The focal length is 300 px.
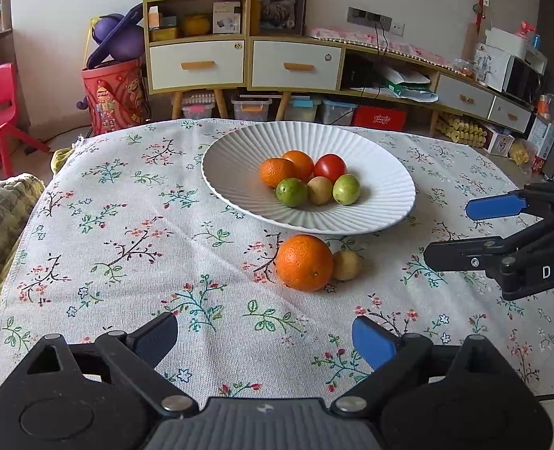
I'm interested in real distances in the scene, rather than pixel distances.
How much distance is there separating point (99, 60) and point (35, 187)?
3.012ft

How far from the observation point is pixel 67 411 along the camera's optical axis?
43mm

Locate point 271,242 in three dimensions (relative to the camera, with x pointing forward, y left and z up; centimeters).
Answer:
(24.8, 0.5, -1.5)

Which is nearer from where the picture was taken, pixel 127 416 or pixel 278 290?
pixel 127 416

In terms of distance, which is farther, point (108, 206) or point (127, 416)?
point (108, 206)

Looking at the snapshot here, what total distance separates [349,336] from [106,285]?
0.182 meters

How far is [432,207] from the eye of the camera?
1.077ft

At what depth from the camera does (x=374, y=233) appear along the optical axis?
0.880 ft

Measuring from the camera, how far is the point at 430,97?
120.2cm

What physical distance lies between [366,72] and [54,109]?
1.541m

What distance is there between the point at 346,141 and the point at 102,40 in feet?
3.575

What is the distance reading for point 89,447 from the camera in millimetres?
35

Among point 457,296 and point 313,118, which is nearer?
point 457,296

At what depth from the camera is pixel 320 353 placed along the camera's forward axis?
0.583 ft

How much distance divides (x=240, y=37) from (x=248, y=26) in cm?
5.6

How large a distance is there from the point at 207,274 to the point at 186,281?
0.054ft

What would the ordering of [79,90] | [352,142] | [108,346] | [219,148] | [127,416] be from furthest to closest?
1. [79,90]
2. [352,142]
3. [219,148]
4. [108,346]
5. [127,416]

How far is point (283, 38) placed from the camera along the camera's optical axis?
979 millimetres

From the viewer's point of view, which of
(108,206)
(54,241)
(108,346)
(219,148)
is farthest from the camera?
(219,148)

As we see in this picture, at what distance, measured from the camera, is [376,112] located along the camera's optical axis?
1.303 m

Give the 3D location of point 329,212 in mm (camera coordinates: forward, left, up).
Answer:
(269, -48, 11)

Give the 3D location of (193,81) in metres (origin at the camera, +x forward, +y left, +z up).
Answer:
(1.021, 0.314, 0.566)

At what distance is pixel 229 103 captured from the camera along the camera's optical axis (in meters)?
1.188
